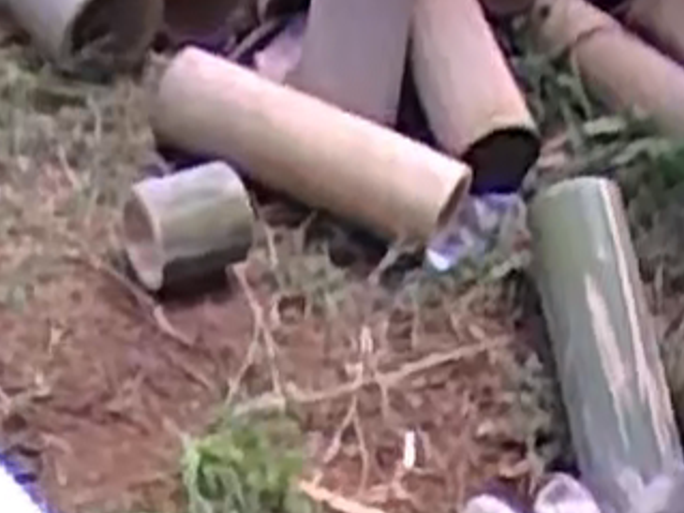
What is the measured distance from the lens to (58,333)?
2.860 ft

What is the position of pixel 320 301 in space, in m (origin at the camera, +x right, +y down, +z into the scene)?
(-0.013, 0.027, 0.949)

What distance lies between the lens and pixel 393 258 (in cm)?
95.0

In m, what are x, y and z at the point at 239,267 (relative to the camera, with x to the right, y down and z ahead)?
(-0.060, 0.006, 0.924)

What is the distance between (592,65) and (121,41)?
315 millimetres

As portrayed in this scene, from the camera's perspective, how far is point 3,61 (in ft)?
3.406

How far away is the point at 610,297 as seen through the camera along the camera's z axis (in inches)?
35.84

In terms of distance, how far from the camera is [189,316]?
2.974 feet

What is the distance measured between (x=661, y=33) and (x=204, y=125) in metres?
0.323

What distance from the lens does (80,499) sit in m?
0.826

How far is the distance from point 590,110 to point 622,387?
25.4cm

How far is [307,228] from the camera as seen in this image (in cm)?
96.6

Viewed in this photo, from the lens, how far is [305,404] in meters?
0.890

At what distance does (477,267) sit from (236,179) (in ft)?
0.514

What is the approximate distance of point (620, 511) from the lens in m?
0.818

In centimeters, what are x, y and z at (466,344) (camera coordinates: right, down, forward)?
(7.3, 5.2, 94.3)

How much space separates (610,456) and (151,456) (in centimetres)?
24.3
